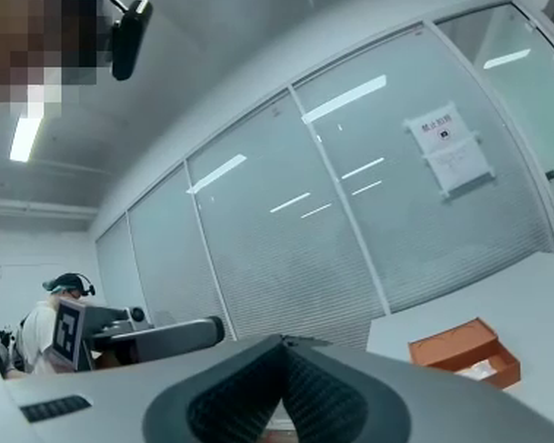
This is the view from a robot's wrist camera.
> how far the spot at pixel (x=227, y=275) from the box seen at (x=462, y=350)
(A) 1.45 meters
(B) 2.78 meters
A
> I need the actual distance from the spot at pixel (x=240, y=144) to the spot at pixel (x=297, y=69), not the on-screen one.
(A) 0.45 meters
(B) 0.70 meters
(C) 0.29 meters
B
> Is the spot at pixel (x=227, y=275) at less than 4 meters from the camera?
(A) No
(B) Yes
B
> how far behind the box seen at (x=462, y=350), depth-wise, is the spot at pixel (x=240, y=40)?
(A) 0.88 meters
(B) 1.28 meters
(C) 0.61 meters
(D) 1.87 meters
B
